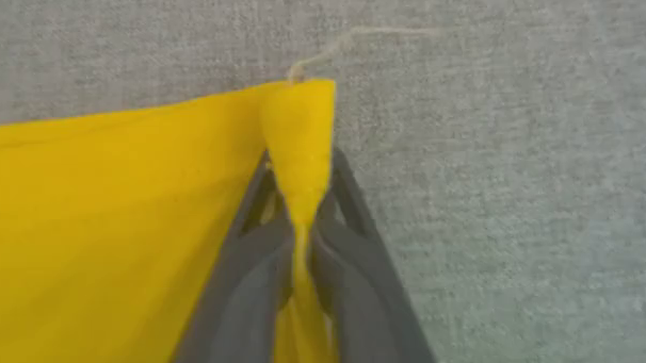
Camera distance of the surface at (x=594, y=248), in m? ~0.116 meters
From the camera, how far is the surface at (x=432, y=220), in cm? ~11.5 centimeters
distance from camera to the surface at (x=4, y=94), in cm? ~11.8 centimeters
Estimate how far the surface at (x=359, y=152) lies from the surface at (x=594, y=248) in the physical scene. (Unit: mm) ~52 millimeters
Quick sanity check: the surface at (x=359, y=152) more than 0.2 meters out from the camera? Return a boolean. false
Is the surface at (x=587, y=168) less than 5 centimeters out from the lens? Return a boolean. false
